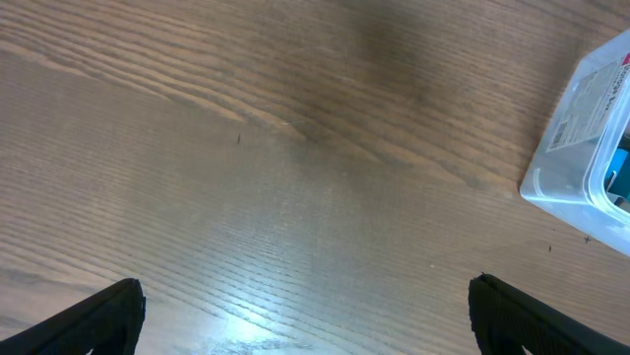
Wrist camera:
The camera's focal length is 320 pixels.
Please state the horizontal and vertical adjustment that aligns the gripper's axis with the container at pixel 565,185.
In the gripper's frame, pointing the fingers straight at the container at pixel 565,185 calls for a shift of 19.4 centimetres right and 4.1 centimetres down.

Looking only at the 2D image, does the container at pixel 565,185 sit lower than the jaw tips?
No.

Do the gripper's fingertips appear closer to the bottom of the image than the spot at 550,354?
No.

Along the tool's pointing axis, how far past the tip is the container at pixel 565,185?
Projected onto the approach axis, the distance from the fingertips to the container at pixel 565,185 comes to 14.9 centimetres.

